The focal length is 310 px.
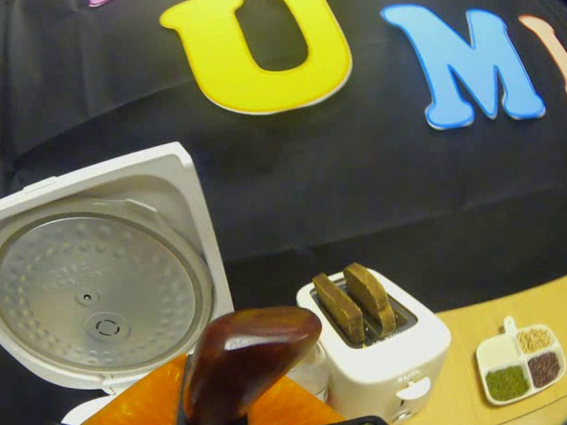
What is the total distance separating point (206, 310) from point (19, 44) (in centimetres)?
79.1

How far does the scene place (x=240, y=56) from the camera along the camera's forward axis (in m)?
0.457

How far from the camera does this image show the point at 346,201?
0.521 metres

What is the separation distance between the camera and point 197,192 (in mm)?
185

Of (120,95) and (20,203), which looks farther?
(120,95)

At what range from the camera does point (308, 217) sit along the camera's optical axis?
528 mm

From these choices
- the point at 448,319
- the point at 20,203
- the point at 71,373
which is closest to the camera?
the point at 20,203

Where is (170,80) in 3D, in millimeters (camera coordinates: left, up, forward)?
(189, 279, 472)

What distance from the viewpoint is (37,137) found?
1.512 ft

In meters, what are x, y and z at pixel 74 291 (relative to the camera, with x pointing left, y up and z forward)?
(0.147, -0.065, 0.169)

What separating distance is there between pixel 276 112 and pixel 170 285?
388mm

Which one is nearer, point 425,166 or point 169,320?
point 169,320

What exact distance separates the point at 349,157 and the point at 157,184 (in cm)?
39.4

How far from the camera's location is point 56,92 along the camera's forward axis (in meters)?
0.447

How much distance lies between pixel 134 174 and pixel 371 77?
0.470m

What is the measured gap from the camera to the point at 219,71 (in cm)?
46.3

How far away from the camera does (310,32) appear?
0.445m
